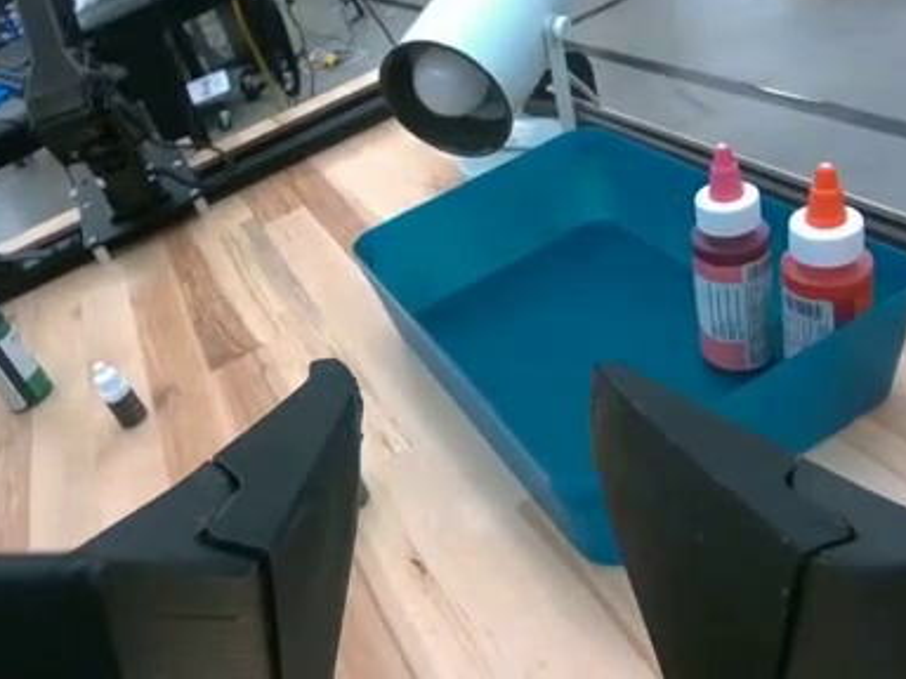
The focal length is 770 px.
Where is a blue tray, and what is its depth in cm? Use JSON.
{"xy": [529, 269], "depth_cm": 52.6}
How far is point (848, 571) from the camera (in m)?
0.054
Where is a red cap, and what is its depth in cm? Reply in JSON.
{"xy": [822, 206], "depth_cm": 31.1}
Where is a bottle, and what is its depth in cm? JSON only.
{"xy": [734, 262], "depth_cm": 35.3}
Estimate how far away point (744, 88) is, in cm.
265.6
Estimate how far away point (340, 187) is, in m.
0.732
